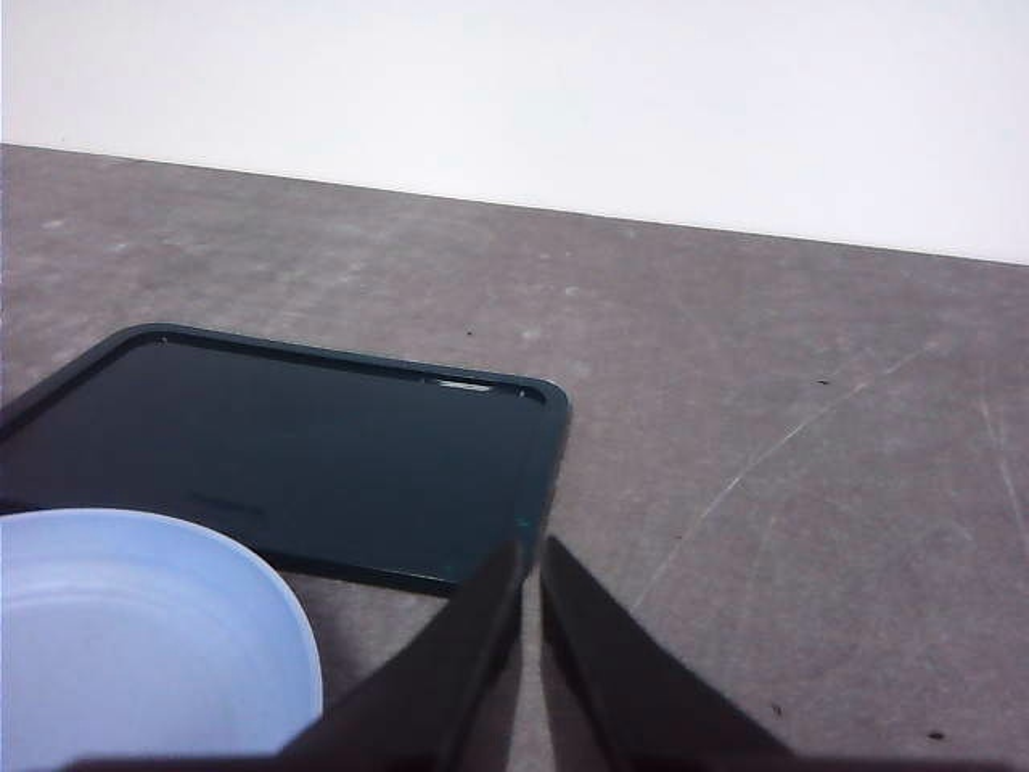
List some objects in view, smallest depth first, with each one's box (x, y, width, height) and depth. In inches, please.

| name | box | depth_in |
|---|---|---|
| light blue plate | [0, 510, 322, 262] | 10.3 |
| black tray | [0, 323, 569, 270] | 13.4 |

